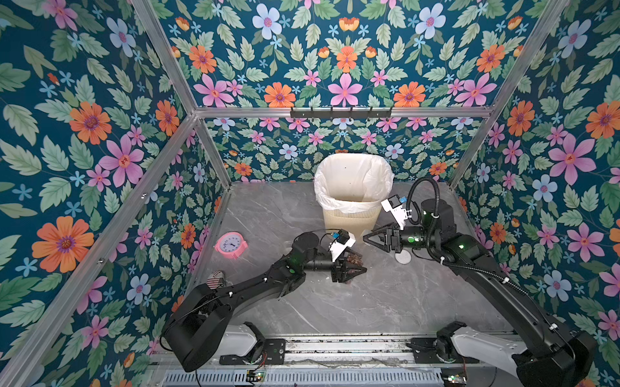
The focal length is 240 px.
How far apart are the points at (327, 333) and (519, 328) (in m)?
0.551
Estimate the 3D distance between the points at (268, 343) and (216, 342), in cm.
37.6
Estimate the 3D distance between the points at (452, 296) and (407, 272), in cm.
17.3
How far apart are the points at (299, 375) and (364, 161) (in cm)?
74.9
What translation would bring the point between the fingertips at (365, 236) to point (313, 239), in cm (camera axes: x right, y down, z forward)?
-14.5, 0.2, -4.1
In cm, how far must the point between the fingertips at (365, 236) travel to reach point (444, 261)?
21.4
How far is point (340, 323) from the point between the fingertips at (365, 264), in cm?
25.6
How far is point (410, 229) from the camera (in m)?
0.612
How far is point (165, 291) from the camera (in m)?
0.822
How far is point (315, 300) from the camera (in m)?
0.863
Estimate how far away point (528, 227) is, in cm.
81.6
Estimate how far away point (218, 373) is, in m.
0.720
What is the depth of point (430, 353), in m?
0.741
